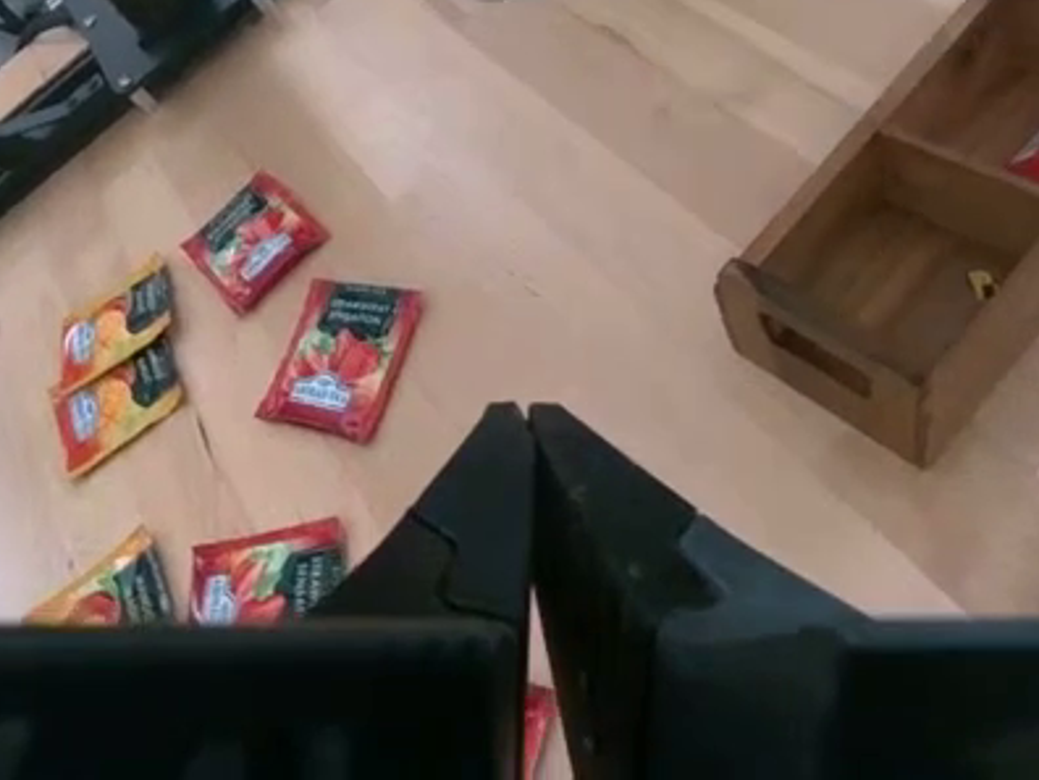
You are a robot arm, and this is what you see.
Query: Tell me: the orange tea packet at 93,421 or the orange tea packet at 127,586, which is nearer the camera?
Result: the orange tea packet at 127,586
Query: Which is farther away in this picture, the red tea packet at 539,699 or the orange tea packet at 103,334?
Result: the orange tea packet
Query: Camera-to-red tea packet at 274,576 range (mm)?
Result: 358 mm
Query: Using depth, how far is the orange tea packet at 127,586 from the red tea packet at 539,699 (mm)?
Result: 203 mm
